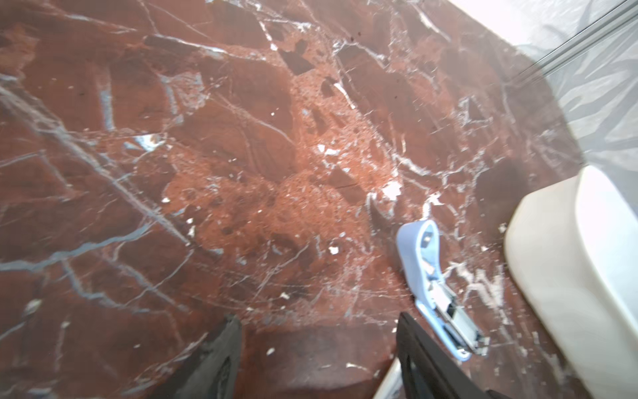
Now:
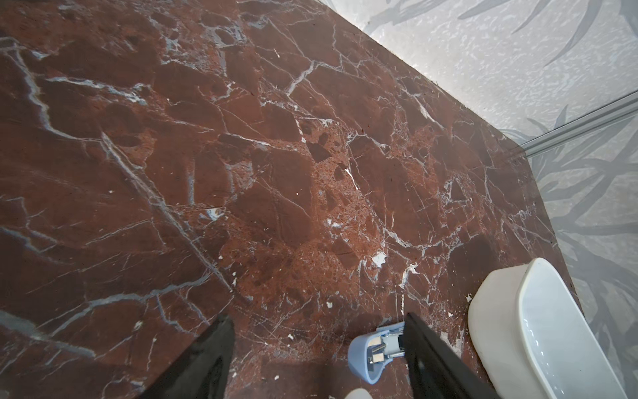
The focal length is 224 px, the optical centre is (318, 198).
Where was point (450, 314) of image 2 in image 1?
[484, 248]
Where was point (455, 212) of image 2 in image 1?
[476, 133]
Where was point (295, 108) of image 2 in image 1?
[257, 7]
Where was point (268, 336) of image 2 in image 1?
[252, 299]
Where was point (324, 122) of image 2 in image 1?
[300, 26]
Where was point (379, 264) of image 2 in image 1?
[392, 197]
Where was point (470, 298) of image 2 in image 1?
[504, 228]
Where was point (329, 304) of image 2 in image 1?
[333, 250]
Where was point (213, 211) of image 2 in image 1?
[147, 139]
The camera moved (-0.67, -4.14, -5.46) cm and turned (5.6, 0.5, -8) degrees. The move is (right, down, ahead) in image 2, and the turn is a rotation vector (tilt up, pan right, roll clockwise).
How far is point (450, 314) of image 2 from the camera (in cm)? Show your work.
In image 1: (484, 248)
Lens distortion: small, but non-square pixels can throw off triangulation
Depth by eye ≈ 27.3 cm
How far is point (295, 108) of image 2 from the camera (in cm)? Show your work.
In image 1: (257, 7)
Lens distortion: small, but non-square pixels can throw off triangulation
Depth by eye ≈ 26.0 cm
